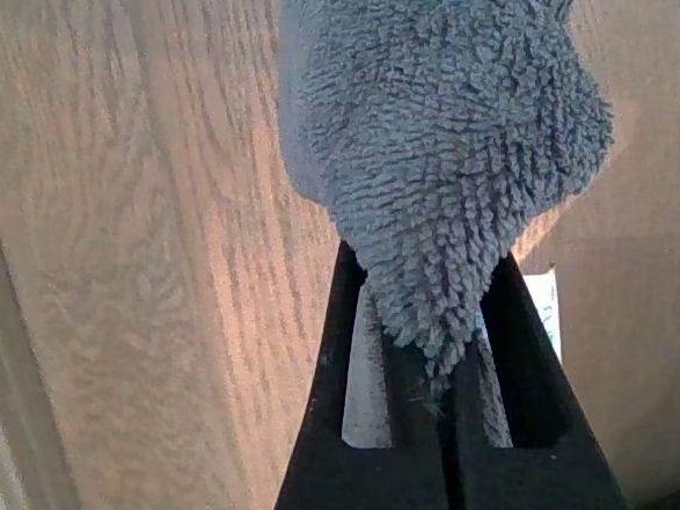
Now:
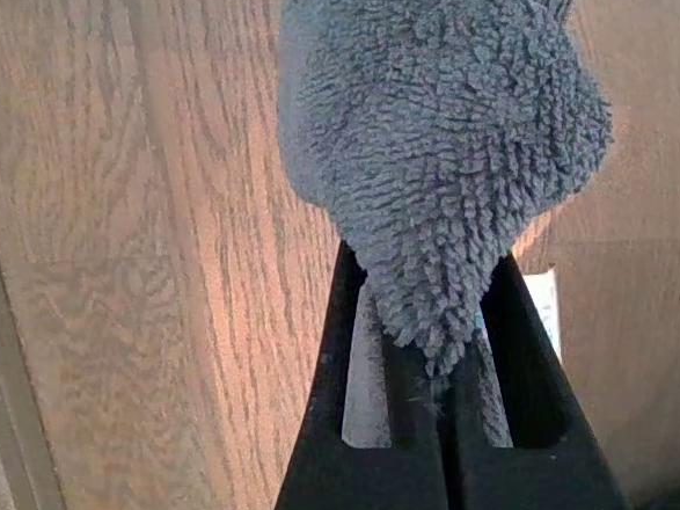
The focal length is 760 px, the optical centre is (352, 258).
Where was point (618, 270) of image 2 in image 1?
[628, 265]
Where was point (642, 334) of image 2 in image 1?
[654, 329]
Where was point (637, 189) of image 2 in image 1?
[646, 183]
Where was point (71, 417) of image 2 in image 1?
[84, 423]
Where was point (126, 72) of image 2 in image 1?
[130, 78]
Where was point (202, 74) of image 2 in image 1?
[205, 79]
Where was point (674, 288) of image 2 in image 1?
out of view
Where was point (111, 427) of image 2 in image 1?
[124, 432]
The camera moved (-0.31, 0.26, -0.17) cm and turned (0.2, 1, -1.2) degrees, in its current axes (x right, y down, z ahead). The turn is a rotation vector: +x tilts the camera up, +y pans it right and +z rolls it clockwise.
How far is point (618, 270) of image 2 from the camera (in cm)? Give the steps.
Same point in image 1: (628, 265)
Lens distortion: small
Without the rotation = (628, 265) rotated by (-0.2, -1, 1.2) degrees = (613, 273)
Disparity in x = 613 − 618 = -5 px, too small to triangulate
Estimated depth ≈ 50.2 cm
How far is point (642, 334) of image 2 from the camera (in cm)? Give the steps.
Same point in image 1: (654, 329)
Lens distortion: small
Without the rotation = (654, 329) rotated by (-0.2, -1, 1.2) degrees = (637, 337)
Disparity in x = 637 − 642 = -5 px, too small to triangulate
Estimated depth ≈ 52.1 cm
